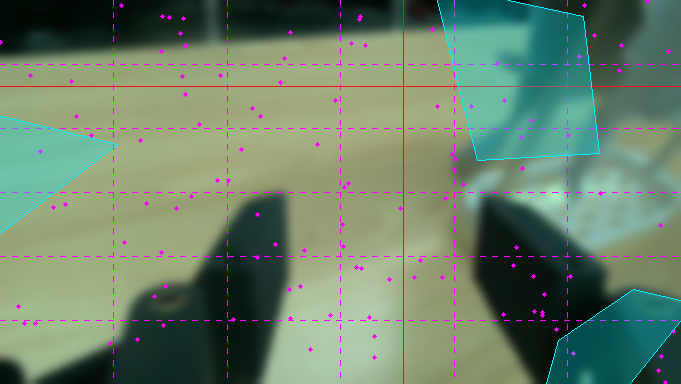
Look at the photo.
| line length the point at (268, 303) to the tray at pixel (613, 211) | 11.4 in |
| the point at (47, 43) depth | 59.7 in |
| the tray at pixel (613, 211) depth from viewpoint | 11.4 in |
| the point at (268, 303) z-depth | 3.3 in |
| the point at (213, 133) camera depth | 11.8 in |
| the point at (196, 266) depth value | 8.7 in |
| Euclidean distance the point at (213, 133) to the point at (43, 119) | 4.4 in |
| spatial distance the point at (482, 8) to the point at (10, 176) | 100.9 in |
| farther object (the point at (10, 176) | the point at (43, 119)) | The point at (43, 119) |
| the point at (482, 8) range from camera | 93.8 in |
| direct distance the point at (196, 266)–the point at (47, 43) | 67.5 in |
